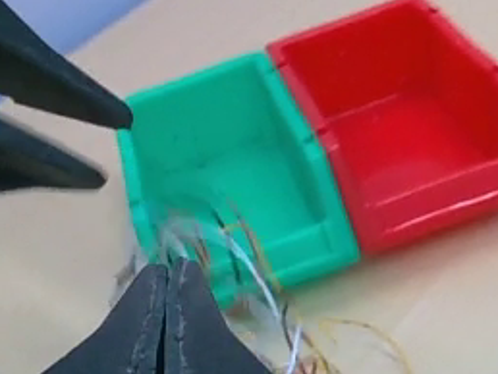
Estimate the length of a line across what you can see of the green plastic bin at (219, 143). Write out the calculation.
Real span: about 12.0 cm
Edges: (131, 219), (322, 152)
Span in the image = sqrt((322 - 131)^2 + (219 - 152)^2) = 202 px
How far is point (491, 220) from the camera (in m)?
0.472
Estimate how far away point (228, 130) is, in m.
0.582
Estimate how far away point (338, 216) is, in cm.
44.6
